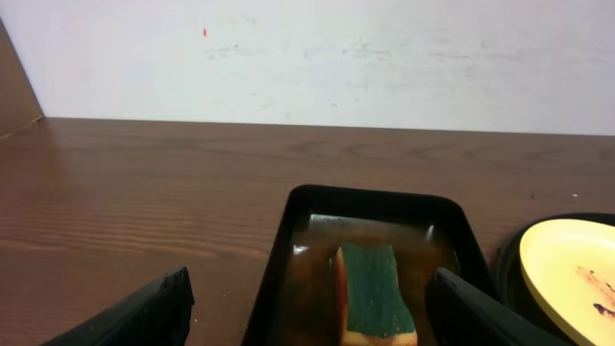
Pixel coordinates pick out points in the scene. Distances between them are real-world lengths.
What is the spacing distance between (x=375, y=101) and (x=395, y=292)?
1.329 feet

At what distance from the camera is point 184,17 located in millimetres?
513

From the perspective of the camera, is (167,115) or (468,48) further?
(167,115)

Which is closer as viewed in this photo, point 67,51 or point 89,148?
point 89,148

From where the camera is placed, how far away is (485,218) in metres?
0.379

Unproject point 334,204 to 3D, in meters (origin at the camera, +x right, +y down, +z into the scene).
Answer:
(0.029, 0.035, 0.361)

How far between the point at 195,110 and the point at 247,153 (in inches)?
6.87

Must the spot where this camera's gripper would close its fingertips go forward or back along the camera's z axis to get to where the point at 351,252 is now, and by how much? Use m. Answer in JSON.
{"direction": "forward", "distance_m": 0.189}

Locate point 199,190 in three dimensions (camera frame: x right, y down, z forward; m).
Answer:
(-0.147, 0.023, 0.415)

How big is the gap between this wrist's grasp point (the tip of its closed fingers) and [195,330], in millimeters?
202

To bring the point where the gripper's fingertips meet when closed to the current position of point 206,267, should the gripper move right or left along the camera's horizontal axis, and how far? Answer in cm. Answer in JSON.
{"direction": "left", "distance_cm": 10.1}

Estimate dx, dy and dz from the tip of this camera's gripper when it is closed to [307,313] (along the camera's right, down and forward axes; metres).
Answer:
(-0.002, 0.084, 0.166)

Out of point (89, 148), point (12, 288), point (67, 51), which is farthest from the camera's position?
point (67, 51)

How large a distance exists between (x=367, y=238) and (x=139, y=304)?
29.2 centimetres

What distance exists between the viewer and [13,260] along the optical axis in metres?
0.306

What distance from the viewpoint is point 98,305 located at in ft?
0.874

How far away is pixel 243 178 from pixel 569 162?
52.3 cm

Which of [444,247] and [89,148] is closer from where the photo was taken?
[444,247]

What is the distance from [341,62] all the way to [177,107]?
1.058 feet

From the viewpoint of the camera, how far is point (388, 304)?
239 millimetres

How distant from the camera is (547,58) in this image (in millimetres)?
524

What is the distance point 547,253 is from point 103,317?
383mm

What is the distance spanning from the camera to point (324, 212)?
36.9 cm

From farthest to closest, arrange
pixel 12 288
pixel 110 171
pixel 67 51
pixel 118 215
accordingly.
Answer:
pixel 67 51 → pixel 110 171 → pixel 118 215 → pixel 12 288

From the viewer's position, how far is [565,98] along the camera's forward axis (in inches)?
22.01

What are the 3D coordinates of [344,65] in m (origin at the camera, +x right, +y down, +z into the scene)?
(0.060, -0.188, 0.545)

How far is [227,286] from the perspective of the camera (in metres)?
0.286
